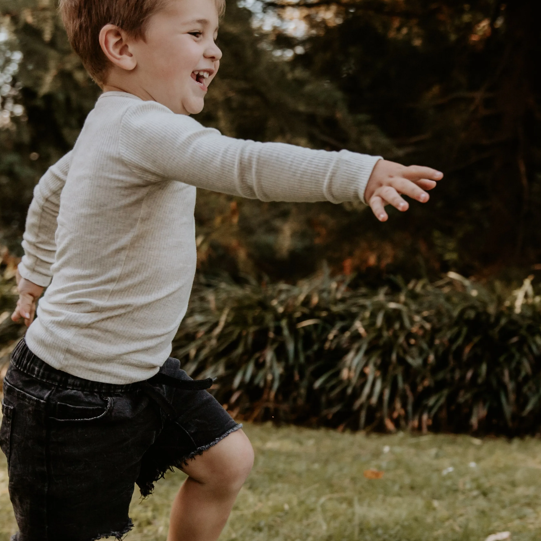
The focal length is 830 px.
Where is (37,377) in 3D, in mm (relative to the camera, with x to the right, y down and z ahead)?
(-496, 227, 1737)

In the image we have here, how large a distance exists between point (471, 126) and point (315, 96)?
1.77 meters

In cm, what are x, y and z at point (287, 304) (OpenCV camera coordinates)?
(12, 23, 575)

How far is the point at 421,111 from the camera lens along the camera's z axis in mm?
7005

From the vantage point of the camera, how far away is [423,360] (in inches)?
213

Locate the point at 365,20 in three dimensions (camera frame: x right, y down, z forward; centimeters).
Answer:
(74, -196, 671)

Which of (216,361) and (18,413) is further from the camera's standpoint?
(216,361)

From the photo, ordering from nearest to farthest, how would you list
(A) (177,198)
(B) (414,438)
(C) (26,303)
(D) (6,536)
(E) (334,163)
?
(E) (334,163)
(A) (177,198)
(C) (26,303)
(D) (6,536)
(B) (414,438)

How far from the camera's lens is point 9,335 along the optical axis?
640cm

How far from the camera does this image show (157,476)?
2038 mm

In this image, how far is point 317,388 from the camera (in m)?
5.46

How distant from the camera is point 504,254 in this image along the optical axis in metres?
6.89

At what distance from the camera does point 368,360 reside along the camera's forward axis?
17.7 ft

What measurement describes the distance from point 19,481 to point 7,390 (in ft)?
0.66

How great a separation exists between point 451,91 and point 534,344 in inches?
108

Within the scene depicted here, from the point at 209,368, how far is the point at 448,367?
154 centimetres

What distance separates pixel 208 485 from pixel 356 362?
3.33 m

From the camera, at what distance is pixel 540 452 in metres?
4.68

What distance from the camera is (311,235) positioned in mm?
6407

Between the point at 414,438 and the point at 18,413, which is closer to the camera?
the point at 18,413

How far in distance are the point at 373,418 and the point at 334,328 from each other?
0.65m

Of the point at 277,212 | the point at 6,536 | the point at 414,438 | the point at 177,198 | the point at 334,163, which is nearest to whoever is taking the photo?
the point at 334,163

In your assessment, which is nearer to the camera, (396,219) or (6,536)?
(6,536)
